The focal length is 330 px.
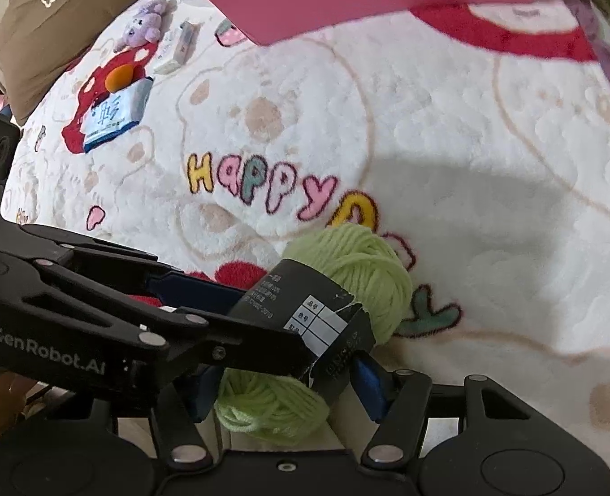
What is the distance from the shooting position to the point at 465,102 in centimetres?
20.0

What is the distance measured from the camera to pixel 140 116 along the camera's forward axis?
36.5cm

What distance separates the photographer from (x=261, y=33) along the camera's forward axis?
11.06 inches

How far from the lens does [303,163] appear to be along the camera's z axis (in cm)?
24.3

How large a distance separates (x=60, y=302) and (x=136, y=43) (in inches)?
20.94

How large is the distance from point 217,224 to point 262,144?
7.5 centimetres

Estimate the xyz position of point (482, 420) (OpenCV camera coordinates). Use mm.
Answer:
(40, 37, 59)

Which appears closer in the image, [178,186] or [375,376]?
[375,376]

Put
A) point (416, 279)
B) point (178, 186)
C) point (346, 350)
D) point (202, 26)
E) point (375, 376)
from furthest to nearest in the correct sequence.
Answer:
point (202, 26) > point (178, 186) > point (416, 279) > point (346, 350) > point (375, 376)

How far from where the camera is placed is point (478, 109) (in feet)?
0.641

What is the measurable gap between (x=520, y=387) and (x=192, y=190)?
293mm

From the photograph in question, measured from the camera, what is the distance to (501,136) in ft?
0.608

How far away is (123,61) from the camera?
0.438 m

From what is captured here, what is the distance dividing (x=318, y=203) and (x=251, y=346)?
140mm

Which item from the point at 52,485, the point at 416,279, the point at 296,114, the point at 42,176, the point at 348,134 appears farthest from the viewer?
the point at 42,176

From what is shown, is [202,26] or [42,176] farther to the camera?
[42,176]

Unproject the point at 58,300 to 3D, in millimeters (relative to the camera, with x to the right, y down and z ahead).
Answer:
(-66, 12, 71)

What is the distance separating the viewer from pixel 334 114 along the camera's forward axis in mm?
242

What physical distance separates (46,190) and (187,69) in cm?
33.8

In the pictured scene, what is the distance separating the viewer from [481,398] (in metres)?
0.070

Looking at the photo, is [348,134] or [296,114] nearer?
[348,134]

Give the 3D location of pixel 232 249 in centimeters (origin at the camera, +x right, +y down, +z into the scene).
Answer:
(-5.2, 0.0, 23.8)

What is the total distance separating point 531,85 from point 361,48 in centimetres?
14.1
